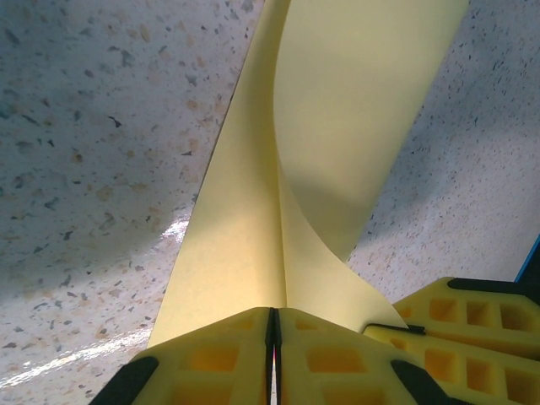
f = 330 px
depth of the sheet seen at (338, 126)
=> 0.130 m
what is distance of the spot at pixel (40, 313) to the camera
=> 0.089 m
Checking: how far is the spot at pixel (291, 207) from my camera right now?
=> 0.131 m
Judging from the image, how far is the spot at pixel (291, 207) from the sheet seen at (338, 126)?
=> 0.037 m
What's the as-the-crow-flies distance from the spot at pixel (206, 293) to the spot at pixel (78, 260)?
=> 0.048 m
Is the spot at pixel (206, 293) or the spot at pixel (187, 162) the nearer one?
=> the spot at pixel (187, 162)
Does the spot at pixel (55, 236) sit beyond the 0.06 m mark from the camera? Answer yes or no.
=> yes
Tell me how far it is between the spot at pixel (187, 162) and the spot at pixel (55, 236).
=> 0.040 m
